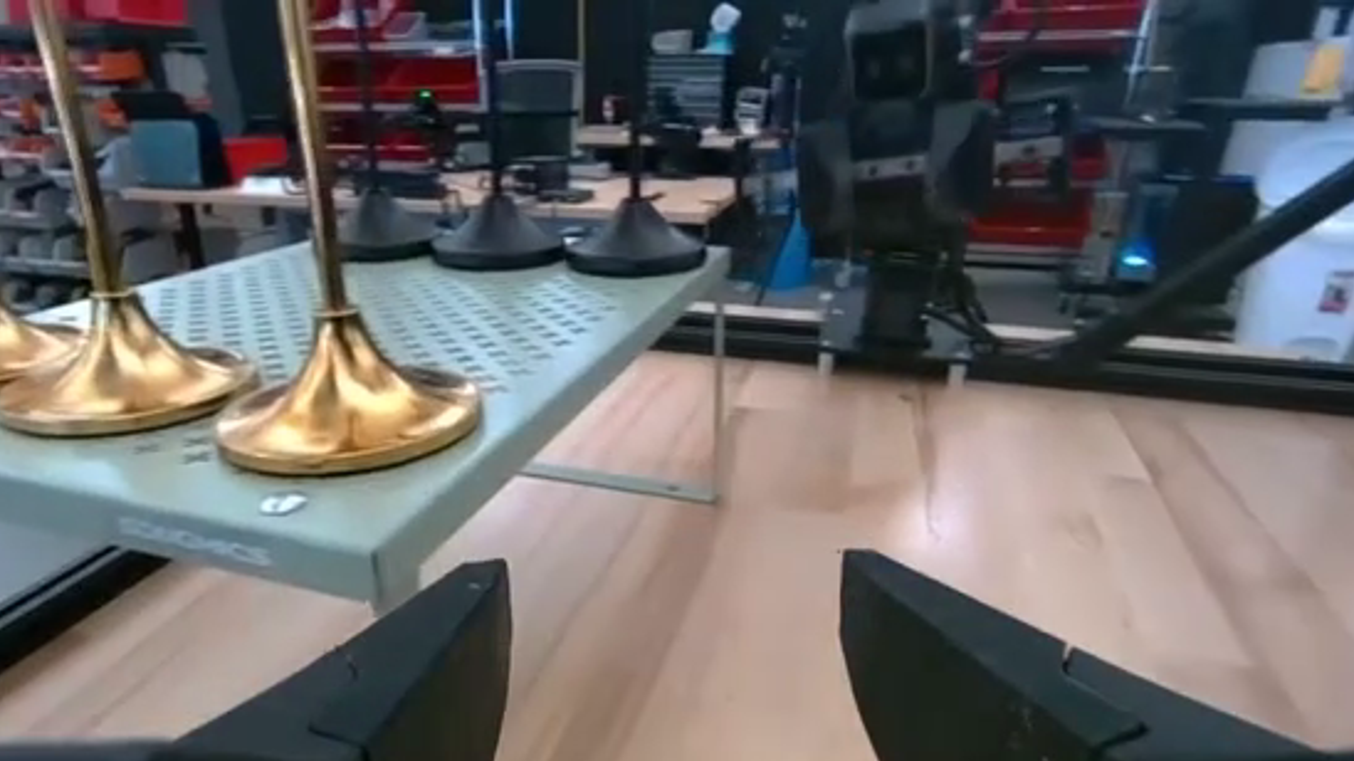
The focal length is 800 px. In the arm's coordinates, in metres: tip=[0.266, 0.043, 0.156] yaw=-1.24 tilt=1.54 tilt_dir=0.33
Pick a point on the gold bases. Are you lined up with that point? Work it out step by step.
Gold bases: at (347, 406)
Where the gripper would land if it went straight down: below the image
Offset right in the image ≈ -0.073 m
Offset up in the image ≈ 0.085 m
Image right, in the arm's axes = (cos(yaw), sin(yaw)) = (cos(-1.24), sin(-1.24)) = (0.325, -0.946)
Image up, in the arm's axes = (-sin(yaw), cos(yaw)) = (0.946, 0.325)
Move = offset right × image right + offset up × image up = -0.073 × (0.325, -0.946) + 0.085 × (0.946, 0.325) = (0.057, 0.097) m
New position = tip + move = (0.266, 0.043) + (0.057, 0.097) = (0.323, 0.140) m
Distance to move = √(0.057² + 0.097²) = 0.113 m
Lined up (within 0.02 m)? 0.113 ≥ 0.02, so no
